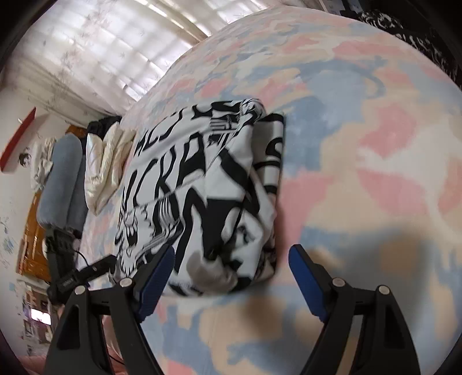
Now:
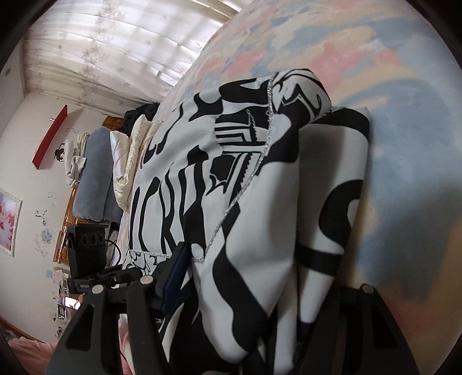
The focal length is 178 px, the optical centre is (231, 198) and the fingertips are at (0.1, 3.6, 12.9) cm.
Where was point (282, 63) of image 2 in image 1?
[242, 91]
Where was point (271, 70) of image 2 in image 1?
[235, 94]
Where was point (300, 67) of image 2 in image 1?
[255, 97]
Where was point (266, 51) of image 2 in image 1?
[231, 80]
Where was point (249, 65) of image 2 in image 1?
[218, 89]
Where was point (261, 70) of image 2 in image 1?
[227, 94]
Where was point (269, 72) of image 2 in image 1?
[233, 96]
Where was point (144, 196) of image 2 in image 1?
[143, 171]
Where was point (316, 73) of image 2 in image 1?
[261, 98]
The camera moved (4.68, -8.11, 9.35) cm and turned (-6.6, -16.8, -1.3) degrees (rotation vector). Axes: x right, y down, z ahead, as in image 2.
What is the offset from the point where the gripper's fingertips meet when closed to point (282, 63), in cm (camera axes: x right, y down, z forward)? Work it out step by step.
Match in image 1: (242, 91)
Lens distortion: too large to triangulate
Estimated depth ≈ 15.2 cm
Right of the camera ≈ 5.8 cm
Down from the camera ≈ -15.4 cm
From the fingertips = (right, down, depth) - fingertips = (5.8, -15.4, 15.2) - (0.1, 3.6, 12.9) = (5.7, -19.0, 2.3) cm
Between the fingers? no
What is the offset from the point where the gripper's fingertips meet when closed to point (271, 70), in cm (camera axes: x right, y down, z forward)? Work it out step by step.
Match in image 1: (235, 94)
Lens distortion: too large to triangulate
Estimated depth ≈ 16.7 cm
Right of the camera ≈ 4.7 cm
Down from the camera ≈ -15.4 cm
From the fingertips = (right, down, depth) - fingertips = (4.7, -15.4, 16.7) - (0.1, 3.6, 12.9) = (4.6, -19.0, 3.8) cm
Between the fingers? no
